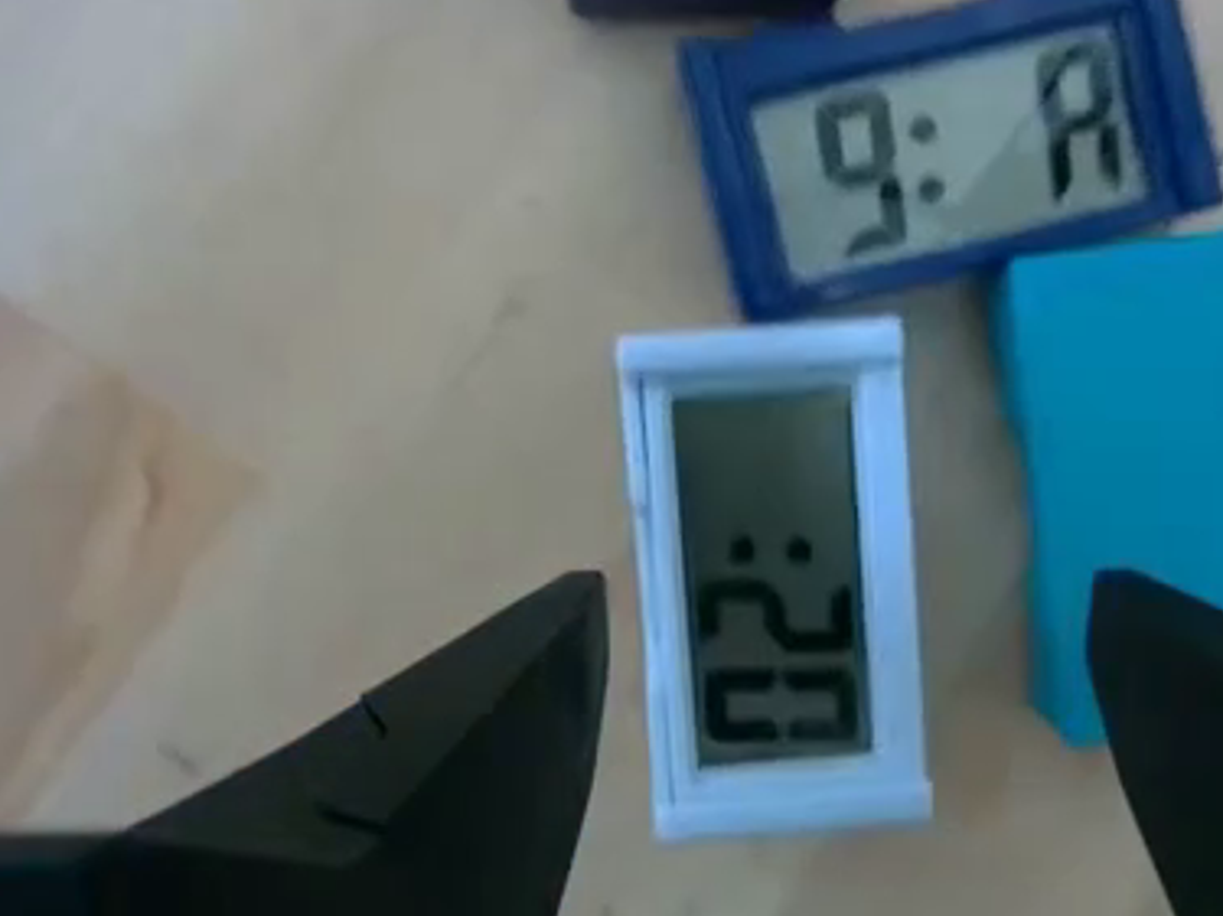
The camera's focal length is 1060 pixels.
A person stands in front of the camera, facing it. Which of their hands, left or right, is farther from the teal block at (1139,327)?
a: right
b: left
a
For the teal block at (1139,327) to be kept by the crop, which half of the frame should be trimmed off, right or left?
a: right
b: left
b
To tow the blue clock at (973,135) toward the nearer side edge of the picture, do you pull it right?
a: yes
b: no
a
If the blue clock at (973,135) gets towed away from the middle of the image, which side goes first, left or right?
a: left
b: right
b
